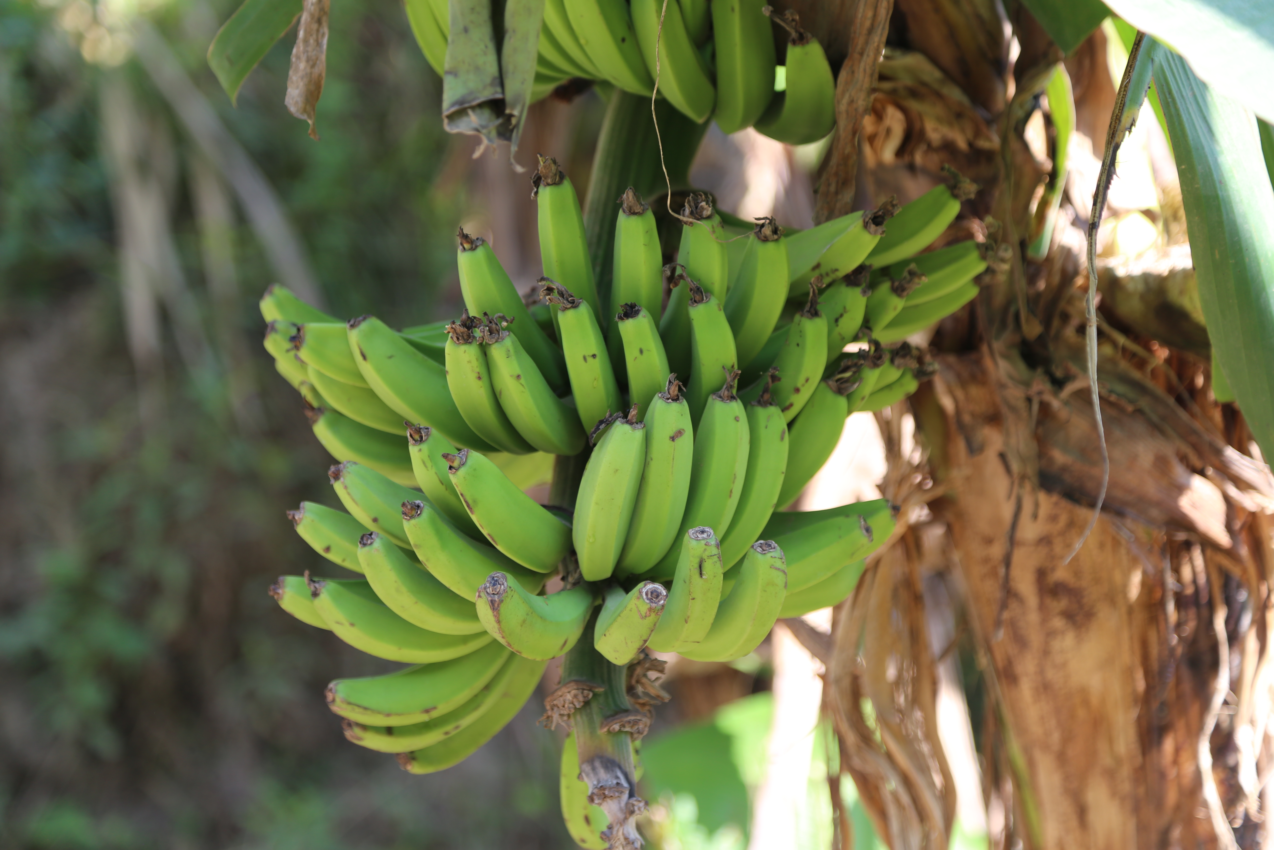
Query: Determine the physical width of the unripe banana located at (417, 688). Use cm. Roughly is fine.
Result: approx. 3 centimetres
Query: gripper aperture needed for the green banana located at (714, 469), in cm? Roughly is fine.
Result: approx. 3 centimetres
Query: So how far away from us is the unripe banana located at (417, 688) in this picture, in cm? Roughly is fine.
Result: approx. 60 centimetres
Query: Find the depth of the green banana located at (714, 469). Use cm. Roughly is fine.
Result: approx. 56 centimetres
